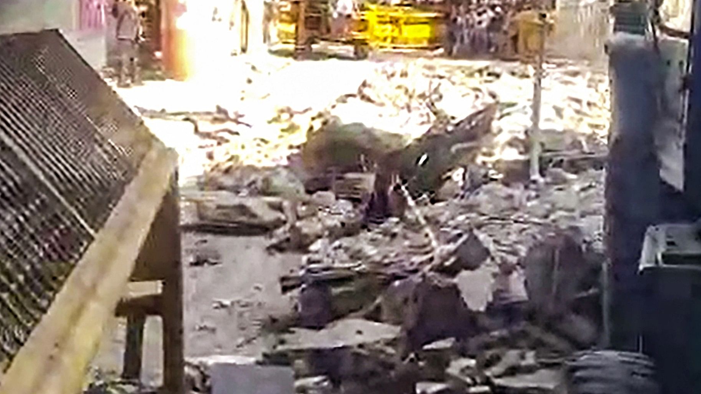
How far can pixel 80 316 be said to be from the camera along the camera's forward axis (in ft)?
9.86

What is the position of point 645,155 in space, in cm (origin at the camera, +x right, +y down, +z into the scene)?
(114, -16, 683)

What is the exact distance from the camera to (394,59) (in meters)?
30.0

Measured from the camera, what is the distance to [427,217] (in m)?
11.9

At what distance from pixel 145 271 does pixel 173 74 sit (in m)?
17.8

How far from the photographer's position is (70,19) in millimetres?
11528

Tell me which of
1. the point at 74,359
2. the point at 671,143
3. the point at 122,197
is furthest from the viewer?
the point at 671,143

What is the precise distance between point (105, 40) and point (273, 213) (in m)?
2.20

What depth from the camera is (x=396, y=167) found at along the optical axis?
12.8m

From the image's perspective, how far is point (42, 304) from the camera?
301 cm

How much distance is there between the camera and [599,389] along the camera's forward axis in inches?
186

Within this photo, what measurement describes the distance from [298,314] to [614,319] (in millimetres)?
3091

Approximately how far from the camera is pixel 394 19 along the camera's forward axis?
33.1 m

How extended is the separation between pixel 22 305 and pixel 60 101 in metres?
1.97

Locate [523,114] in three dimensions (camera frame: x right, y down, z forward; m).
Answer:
(1.86, -0.89, 18.98)

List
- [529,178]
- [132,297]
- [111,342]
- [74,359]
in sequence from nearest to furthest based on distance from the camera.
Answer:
[74,359]
[132,297]
[111,342]
[529,178]

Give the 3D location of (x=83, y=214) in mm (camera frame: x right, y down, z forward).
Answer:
(-583, 38, 3847)

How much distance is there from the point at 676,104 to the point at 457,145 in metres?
7.13

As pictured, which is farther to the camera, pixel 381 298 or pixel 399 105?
pixel 399 105

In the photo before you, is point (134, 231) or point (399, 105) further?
point (399, 105)

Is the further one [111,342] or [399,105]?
[399,105]

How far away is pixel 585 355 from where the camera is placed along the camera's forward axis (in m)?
5.16

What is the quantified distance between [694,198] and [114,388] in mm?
2684
